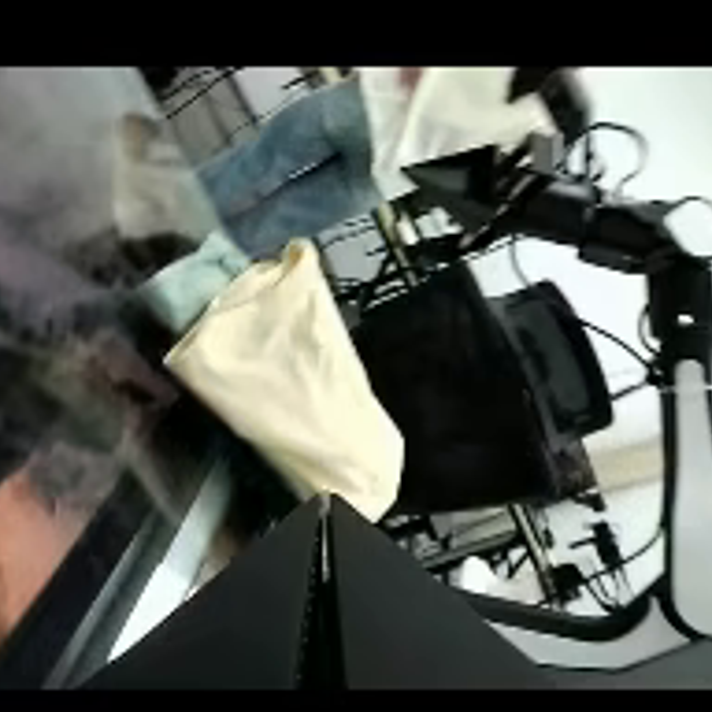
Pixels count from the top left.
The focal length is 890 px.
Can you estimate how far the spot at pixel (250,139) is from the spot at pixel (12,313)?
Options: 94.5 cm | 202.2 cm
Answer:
202.2 cm
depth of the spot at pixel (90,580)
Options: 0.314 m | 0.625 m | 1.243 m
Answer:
0.625 m
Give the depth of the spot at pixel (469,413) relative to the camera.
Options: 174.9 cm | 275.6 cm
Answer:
174.9 cm
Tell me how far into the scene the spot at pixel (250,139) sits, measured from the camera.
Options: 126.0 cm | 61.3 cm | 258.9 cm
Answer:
258.9 cm
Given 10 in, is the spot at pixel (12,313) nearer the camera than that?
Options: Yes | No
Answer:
No
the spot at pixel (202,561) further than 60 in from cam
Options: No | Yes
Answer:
No
